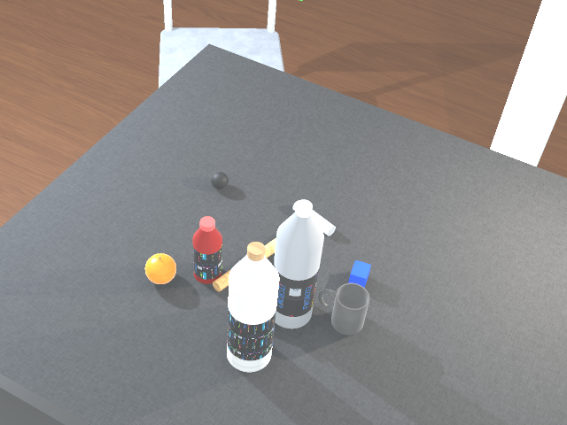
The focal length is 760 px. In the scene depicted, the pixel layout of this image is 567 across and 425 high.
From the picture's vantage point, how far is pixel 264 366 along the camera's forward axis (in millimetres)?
1467

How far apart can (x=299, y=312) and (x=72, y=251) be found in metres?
0.516

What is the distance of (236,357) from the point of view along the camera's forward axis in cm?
143.5

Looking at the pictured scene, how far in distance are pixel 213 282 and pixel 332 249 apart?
11.26 inches

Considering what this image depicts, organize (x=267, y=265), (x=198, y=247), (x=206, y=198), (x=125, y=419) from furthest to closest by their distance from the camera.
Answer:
(x=206, y=198) → (x=198, y=247) → (x=125, y=419) → (x=267, y=265)

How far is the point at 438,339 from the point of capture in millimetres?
1545

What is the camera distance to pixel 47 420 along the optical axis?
124.8cm

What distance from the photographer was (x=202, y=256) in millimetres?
1539

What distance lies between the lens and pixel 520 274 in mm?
1682

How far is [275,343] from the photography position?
1510 mm

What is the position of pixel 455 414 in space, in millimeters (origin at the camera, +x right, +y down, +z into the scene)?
(323, 380, 1428)

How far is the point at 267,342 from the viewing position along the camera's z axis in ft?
4.637

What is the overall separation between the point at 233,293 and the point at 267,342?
0.152 metres

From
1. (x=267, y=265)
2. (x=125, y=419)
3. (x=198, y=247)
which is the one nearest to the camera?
(x=267, y=265)

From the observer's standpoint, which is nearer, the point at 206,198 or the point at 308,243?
the point at 308,243

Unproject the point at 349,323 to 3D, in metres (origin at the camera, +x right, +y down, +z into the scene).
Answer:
(0.131, 0.220, 1.509)

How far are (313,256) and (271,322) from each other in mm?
142

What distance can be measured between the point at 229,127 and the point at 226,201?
26.7 cm

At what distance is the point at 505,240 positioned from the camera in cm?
175.2

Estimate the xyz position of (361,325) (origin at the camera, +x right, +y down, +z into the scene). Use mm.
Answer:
(156, 227, 1529)

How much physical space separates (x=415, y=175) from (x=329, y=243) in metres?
0.328

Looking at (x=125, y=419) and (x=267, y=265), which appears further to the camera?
(x=125, y=419)
